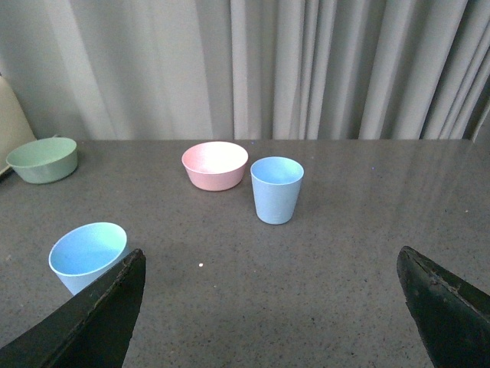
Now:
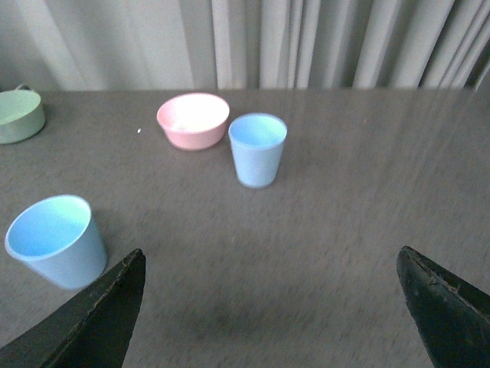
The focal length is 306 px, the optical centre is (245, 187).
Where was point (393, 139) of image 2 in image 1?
[401, 183]
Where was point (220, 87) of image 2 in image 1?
[236, 139]
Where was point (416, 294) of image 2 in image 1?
on the gripper
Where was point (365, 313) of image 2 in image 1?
[390, 342]
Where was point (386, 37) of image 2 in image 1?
[387, 95]
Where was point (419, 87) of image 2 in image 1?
[421, 138]
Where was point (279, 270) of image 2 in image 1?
[301, 300]
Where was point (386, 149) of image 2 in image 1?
[395, 192]
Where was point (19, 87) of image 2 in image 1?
[56, 136]
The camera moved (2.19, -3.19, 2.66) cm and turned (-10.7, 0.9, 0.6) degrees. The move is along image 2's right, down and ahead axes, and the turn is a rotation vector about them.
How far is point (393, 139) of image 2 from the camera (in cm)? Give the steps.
Match in image 1: (401, 183)
Lens distortion: small
Without the rotation = (401, 183) rotated by (10.7, -0.9, -0.6) degrees = (398, 124)
Parallax in y = 124 − 139 = -15 px
Pixels from centre = 124 − 187 = -63 px
Depth = (focal length × move down − pixels from centre × move ahead) ÷ parallax = (306 × (-3.19) − (-63) × 2.66) ÷ (-15) = (-976.14 − (-167.58)) ÷ (-15) = -808.56 ÷ (-15) = 53.9 cm
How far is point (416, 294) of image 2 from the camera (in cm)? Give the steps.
Match in image 1: it moves with the camera, so can't triangulate
Depth by eye ≈ 9.0 cm
